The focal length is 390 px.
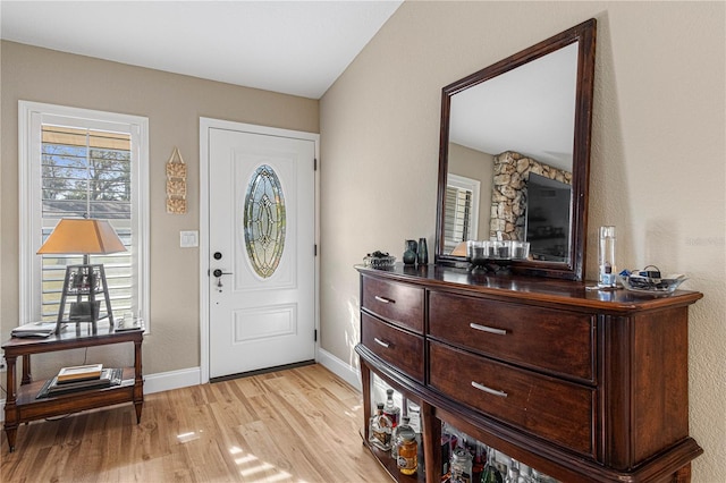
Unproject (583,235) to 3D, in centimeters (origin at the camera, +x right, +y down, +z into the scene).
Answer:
(85, -2, 151)

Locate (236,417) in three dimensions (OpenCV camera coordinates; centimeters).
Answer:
(-87, 121, 269)

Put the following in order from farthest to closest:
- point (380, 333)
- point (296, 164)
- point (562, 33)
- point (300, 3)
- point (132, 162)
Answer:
1. point (296, 164)
2. point (132, 162)
3. point (300, 3)
4. point (380, 333)
5. point (562, 33)

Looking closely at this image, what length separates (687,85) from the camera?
4.13 feet

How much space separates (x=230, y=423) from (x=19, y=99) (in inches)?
103

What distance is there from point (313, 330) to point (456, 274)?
2.29m

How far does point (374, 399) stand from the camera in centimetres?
265

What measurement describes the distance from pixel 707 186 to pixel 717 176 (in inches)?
1.5

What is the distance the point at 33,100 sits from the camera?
8.82 ft

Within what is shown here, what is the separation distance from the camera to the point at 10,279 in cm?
264

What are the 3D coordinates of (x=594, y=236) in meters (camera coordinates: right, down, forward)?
(0.90, -0.02, 1.52)

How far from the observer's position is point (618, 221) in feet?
4.73

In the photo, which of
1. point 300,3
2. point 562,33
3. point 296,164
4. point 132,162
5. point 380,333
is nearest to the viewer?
point 562,33

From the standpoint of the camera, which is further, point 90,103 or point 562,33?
point 90,103

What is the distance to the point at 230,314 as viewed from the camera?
340 centimetres

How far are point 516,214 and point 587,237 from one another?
0.34 meters

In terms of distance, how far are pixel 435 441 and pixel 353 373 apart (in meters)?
1.55

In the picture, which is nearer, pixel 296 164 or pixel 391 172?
pixel 391 172

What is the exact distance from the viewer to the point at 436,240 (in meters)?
2.26

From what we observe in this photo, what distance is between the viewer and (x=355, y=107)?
316cm

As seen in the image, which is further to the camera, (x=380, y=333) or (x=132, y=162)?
(x=132, y=162)

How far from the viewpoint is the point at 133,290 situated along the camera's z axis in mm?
3016

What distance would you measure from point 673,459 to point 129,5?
3.33 metres
